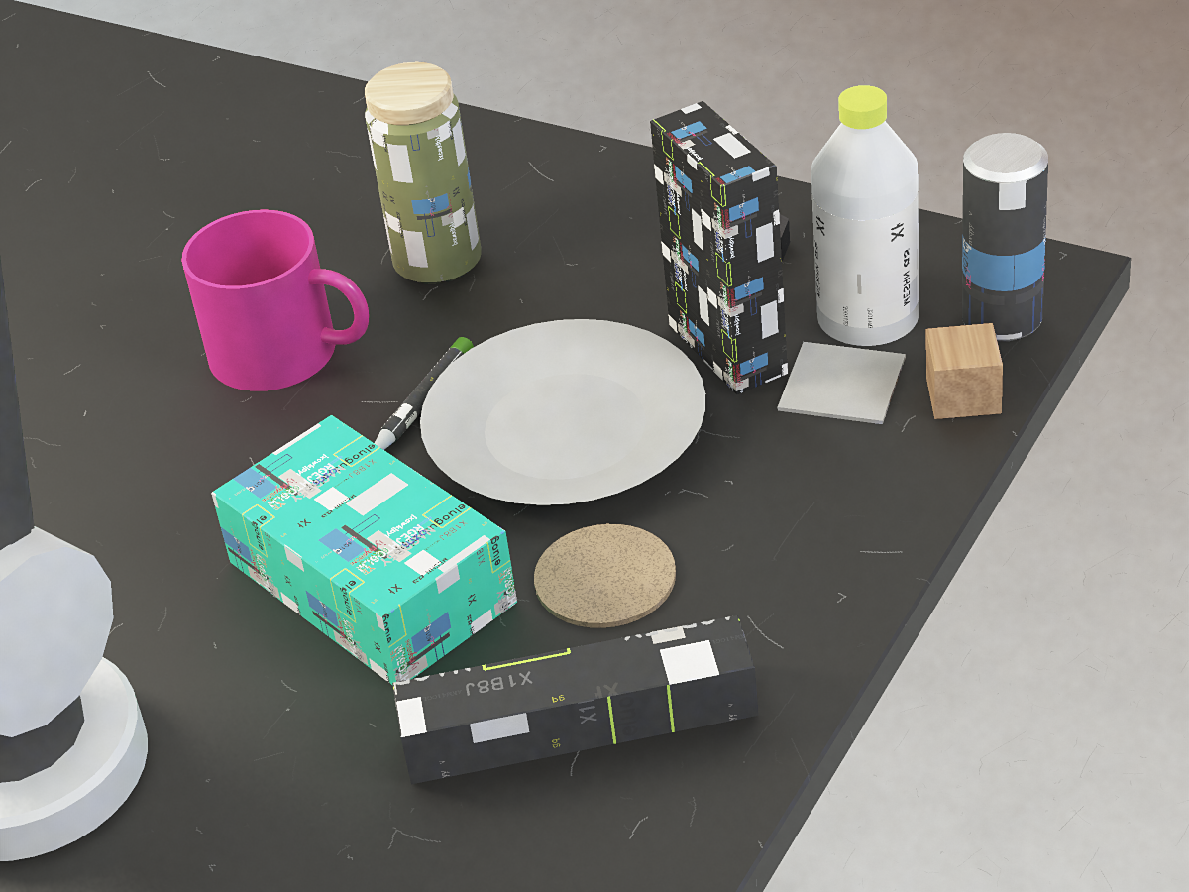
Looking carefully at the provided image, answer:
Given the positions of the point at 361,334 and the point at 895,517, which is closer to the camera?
the point at 895,517

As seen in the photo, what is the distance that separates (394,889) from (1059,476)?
1.254 m

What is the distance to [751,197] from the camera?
1444 mm

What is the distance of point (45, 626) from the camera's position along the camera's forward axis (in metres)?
1.229

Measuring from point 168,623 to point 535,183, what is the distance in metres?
0.487

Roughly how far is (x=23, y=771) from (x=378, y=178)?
513 mm

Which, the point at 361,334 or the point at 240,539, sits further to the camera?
the point at 361,334

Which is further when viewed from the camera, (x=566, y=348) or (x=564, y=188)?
(x=564, y=188)

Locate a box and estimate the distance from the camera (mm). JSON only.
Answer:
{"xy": [720, 245], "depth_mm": 1463}

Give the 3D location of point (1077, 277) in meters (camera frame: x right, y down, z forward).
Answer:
(0.328, -0.115, 1.596)

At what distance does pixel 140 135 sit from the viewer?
1.845 meters

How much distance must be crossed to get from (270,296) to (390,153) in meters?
0.133

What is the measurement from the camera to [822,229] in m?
1.519

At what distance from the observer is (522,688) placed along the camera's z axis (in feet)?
4.266

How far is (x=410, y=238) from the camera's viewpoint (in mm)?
1629

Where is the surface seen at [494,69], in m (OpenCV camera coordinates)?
(-0.128, -0.485, 3.032)

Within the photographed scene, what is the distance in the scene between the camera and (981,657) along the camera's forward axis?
217.5 centimetres

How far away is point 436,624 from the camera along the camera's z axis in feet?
4.471

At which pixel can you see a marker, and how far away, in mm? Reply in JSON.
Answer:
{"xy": [418, 396], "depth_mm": 1546}
